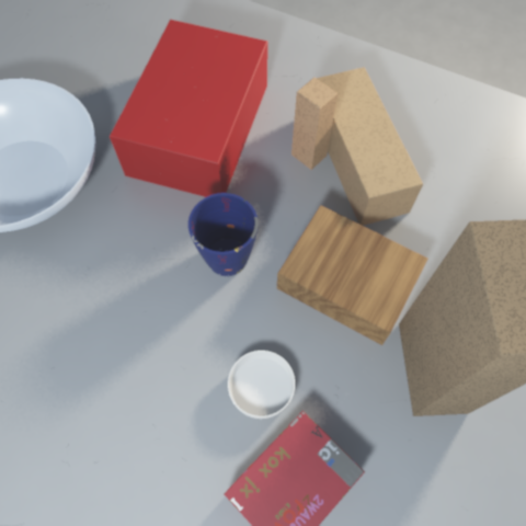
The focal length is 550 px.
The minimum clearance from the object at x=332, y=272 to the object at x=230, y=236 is 1.2 in.
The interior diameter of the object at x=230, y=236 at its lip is 2.2 in.
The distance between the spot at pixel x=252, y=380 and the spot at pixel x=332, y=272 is 4.8 in.
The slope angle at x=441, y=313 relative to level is 90 deg.
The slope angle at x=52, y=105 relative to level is 54 deg.
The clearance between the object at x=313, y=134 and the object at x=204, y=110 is 2.1 in.
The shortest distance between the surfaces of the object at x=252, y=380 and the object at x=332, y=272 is 2.4 in.
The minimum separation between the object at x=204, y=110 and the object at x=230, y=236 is 1.4 in.
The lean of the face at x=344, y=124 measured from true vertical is 89 deg.
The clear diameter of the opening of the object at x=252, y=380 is 2.2 in.
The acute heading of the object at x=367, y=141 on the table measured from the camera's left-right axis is 73 deg.
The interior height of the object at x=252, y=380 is 0.6 in.
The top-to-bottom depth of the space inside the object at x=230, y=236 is 2.6 in.
